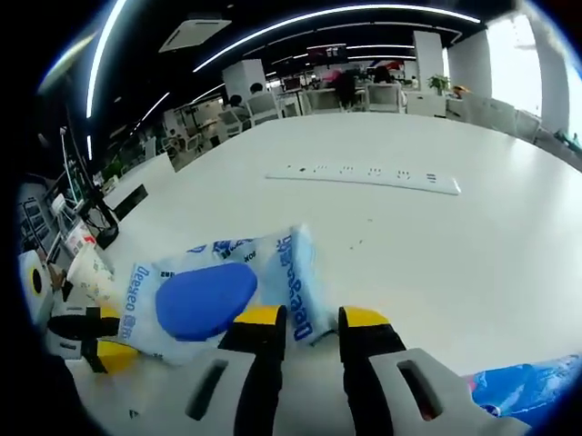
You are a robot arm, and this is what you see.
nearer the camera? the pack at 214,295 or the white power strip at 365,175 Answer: the pack
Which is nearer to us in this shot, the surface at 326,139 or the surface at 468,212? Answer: the surface at 468,212
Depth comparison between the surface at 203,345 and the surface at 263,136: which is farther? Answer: the surface at 263,136
